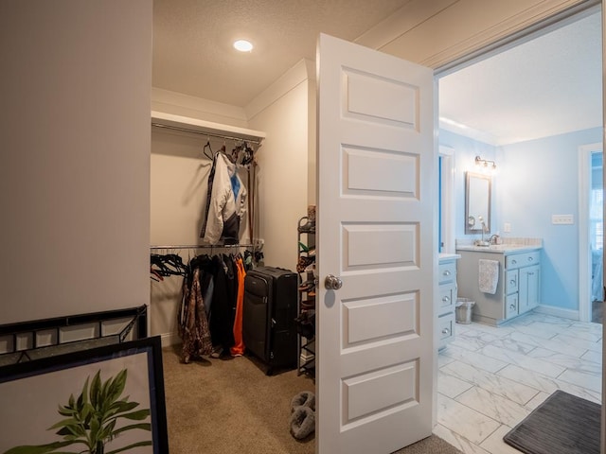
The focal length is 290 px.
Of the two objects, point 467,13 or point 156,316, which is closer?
point 467,13

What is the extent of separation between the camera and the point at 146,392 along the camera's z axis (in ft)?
3.36

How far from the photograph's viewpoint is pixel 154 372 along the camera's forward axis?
104 centimetres

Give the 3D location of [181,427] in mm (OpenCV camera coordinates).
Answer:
(-725, 1194, 1750)

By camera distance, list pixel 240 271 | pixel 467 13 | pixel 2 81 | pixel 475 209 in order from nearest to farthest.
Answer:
1. pixel 2 81
2. pixel 467 13
3. pixel 240 271
4. pixel 475 209

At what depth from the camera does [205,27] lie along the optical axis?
1971 millimetres

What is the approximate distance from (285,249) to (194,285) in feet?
2.87

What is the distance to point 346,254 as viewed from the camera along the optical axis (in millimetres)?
1407

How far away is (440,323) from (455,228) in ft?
5.58

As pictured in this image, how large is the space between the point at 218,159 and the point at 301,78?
1048 mm

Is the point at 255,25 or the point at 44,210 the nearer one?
the point at 44,210

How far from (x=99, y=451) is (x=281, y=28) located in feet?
7.69

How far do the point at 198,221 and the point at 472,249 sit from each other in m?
3.34

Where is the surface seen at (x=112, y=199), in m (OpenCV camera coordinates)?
(-0.71, -0.10, 1.09)

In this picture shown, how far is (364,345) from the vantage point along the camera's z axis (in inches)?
57.1

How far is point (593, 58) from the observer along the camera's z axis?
2.26 meters

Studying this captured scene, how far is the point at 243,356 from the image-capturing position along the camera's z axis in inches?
107

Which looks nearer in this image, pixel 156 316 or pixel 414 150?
pixel 414 150

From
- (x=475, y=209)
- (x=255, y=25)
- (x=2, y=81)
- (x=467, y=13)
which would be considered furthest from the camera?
(x=475, y=209)

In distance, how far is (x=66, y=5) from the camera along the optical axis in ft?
3.35

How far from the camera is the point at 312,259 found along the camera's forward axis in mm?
2135

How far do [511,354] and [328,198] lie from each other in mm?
2768

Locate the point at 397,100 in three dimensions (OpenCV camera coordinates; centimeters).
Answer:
(50, -67, 155)
